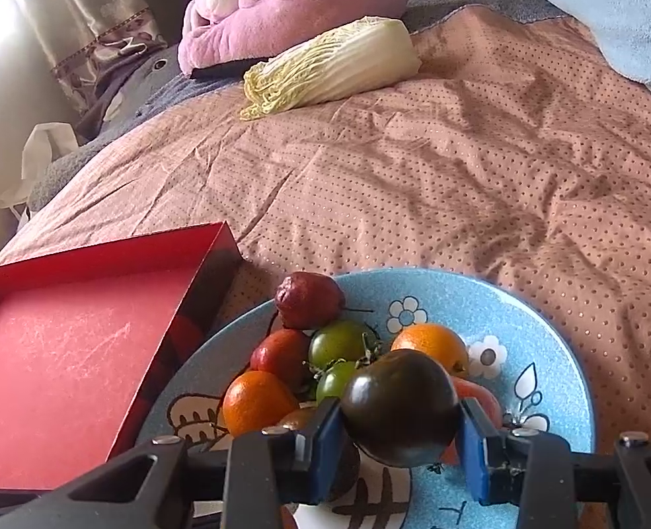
If I drew a straight line from the blue cartoon plate at [560, 381] to the dark tomato at [401, 408], how long would it be in mm? No need to be exact. Don't use digits. -> Eighty-eight millimetres.
Let me know the depth of the napa cabbage at [334, 64]. (in mm) No need to be exact. Don't use digits. -> Four hundred eighty-one millimetres.
From where the camera stands, is the spot at [231, 206] or the blue cartoon plate at [560, 381] closer? -> The blue cartoon plate at [560, 381].
Of the dark tomato at [401, 408] and the pink-brown dotted quilt at [533, 176], which has the smaller depth? -> The dark tomato.
Which one's nearer, the spot at [210, 418] or the empty red box lid at [45, 361]? -> The spot at [210, 418].
Please verify whether the lens is less than 200 millimetres from the spot at [564, 26]. -> No.
How much distance separates the camera from the spot at [375, 155] in mm? No need to be exact. Don't use digits. -> Three hundred eighty-three millimetres.
